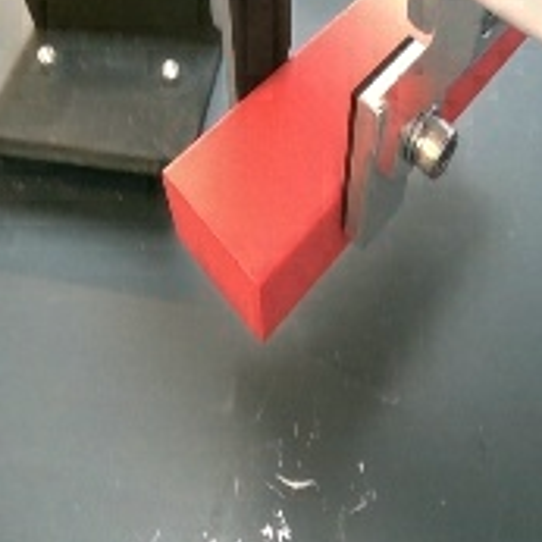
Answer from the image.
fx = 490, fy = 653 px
What distance separates the surface at (161, 455) from the camera? The camera sees the surface at (161, 455) at a depth of 19.7 centimeters.
What distance separates the surface at (405, 393) from the camera? The camera sees the surface at (405, 393) at a depth of 20.1 centimeters.
What distance separates the surface at (261, 79) from the camera? The camera sees the surface at (261, 79) at a depth of 14.6 centimeters.
What distance separates the surface at (208, 1) from the camera? The camera sees the surface at (208, 1) at a depth of 26.9 centimeters.
What distance separates the surface at (371, 7) from the camera? The camera sees the surface at (371, 7) at a depth of 15.5 centimeters.
What distance separates the surface at (277, 261) from the camera? The camera sees the surface at (277, 261) at a depth of 11.8 centimeters.
